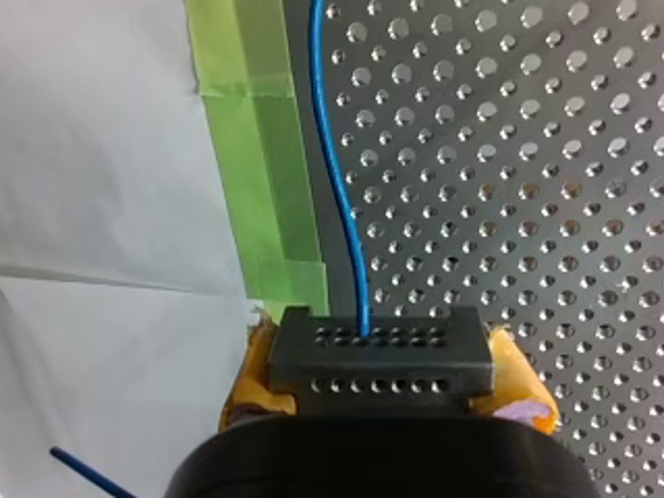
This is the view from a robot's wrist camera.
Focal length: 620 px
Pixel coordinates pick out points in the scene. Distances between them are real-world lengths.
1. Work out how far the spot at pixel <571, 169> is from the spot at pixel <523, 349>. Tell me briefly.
Roughly 10.7 cm in a straight line.
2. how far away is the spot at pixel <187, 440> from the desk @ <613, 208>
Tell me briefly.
Straight line: 33.1 cm.
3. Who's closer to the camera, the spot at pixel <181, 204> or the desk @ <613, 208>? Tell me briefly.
The desk @ <613, 208> is closest.
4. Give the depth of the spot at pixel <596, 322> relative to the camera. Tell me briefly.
Maybe 32.7 cm.
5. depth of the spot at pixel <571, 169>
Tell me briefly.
Its depth is about 29.8 cm.
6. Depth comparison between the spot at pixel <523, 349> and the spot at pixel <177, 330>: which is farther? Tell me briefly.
I think the spot at pixel <177, 330>.
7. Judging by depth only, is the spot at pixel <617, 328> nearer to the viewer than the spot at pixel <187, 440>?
Yes.
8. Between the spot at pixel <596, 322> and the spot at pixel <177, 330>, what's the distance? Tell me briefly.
Looks like 25.6 cm.
